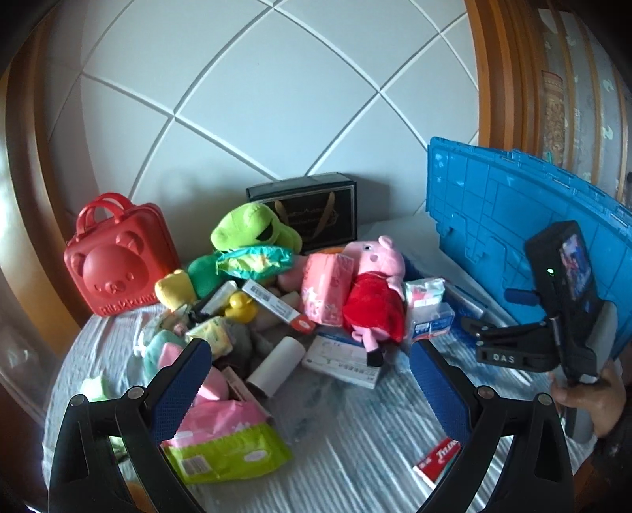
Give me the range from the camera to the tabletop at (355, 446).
Close to 25.8 cm.
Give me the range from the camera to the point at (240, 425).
Close to 24.0 cm.
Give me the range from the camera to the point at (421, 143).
Close to 70.6 cm.
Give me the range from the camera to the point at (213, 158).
Close to 58.0 cm.
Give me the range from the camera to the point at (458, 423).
Close to 6.0 cm.
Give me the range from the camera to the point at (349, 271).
Close to 40.6 cm.
